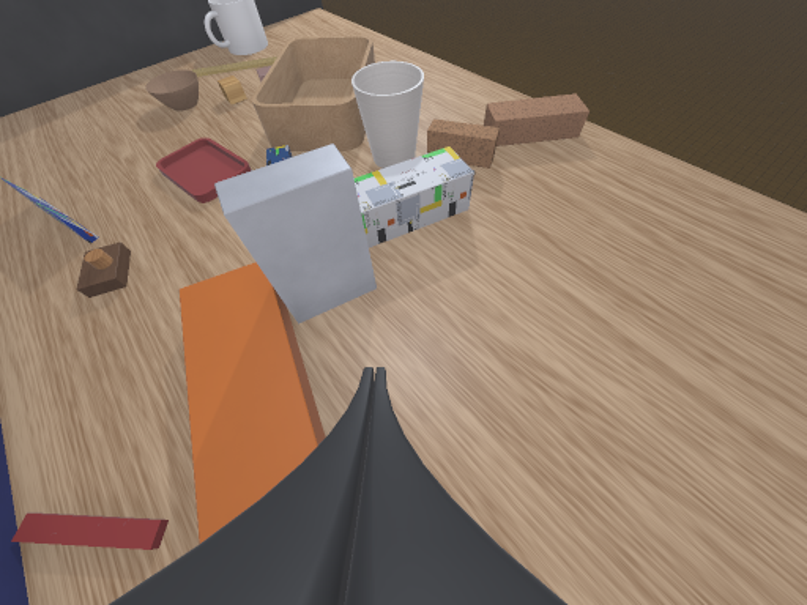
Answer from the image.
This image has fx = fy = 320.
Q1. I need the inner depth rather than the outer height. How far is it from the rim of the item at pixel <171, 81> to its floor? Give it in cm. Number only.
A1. 3.6

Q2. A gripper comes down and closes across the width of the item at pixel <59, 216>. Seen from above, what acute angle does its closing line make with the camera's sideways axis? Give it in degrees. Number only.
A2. 53

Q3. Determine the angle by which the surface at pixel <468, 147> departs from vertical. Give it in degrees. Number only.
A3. 0

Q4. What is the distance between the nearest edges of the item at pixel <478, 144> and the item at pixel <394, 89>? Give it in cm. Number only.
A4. 1.3

